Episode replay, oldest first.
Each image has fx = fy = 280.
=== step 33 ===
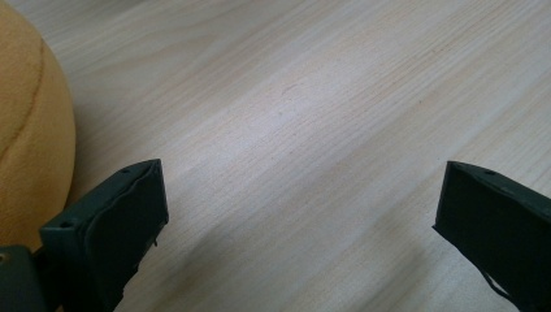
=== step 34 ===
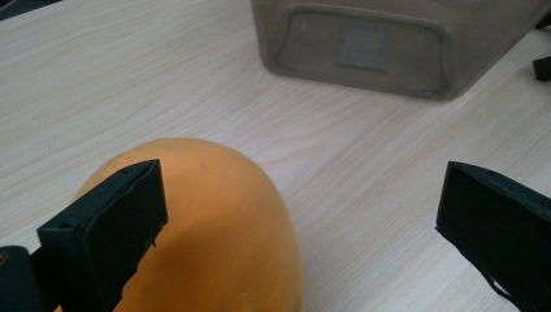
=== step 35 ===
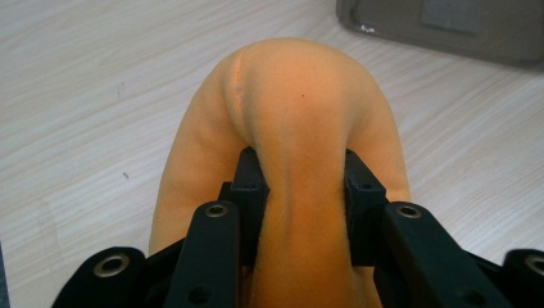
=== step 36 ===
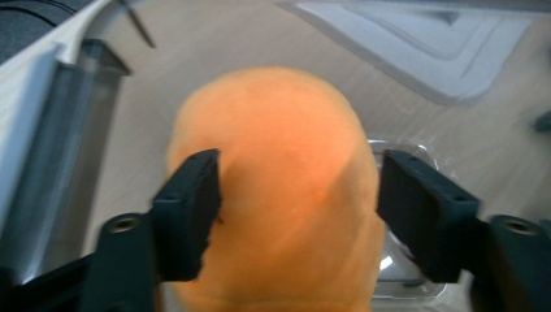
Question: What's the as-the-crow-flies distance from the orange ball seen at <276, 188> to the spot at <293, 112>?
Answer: ~3.0cm

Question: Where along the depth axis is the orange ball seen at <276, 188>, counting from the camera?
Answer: ~9.5cm

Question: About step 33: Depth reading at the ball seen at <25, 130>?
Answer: ~8.1cm

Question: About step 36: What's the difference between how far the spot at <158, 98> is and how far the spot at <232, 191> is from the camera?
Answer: ~15.1cm

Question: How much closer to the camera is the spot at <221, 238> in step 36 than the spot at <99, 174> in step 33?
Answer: 3.4cm

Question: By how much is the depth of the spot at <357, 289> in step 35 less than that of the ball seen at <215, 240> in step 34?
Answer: 3.3cm

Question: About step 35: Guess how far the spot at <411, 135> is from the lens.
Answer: ~21.3cm

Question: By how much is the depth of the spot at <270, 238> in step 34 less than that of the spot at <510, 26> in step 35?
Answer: 12.7cm

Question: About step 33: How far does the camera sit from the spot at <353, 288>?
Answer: ~10.0cm

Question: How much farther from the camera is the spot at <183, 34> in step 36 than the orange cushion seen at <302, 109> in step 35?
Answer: 18.1cm

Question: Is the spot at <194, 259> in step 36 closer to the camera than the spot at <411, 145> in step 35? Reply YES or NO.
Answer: YES

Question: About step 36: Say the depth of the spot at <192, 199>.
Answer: ~7.1cm

